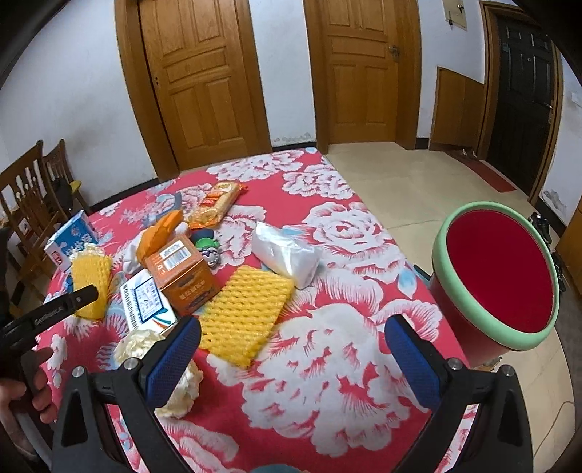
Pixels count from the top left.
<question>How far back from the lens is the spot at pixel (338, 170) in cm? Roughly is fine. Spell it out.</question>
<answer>one hundred forty-eight centimetres</answer>
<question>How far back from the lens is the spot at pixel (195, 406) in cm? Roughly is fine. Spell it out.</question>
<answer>twelve centimetres</answer>
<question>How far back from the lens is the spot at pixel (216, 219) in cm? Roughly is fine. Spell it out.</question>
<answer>twenty-six centimetres</answer>
